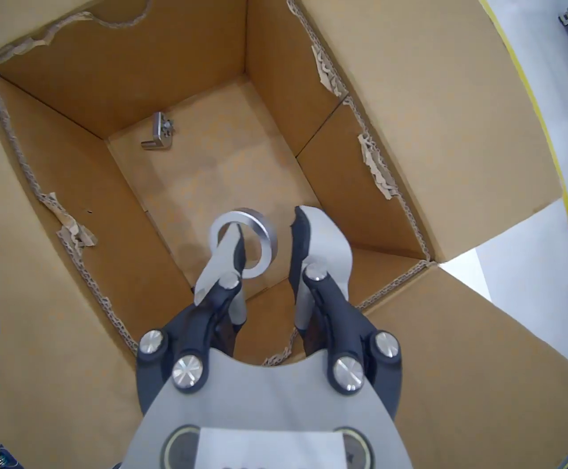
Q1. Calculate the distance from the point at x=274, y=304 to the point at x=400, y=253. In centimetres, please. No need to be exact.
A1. 15 cm

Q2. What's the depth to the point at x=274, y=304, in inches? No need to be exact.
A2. 10 in

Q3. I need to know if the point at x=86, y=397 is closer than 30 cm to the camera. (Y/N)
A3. Y

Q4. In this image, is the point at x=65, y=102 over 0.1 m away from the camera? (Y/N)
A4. Y

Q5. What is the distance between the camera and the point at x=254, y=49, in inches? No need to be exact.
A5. 9 in

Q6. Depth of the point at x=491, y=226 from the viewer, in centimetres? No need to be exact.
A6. 16 cm

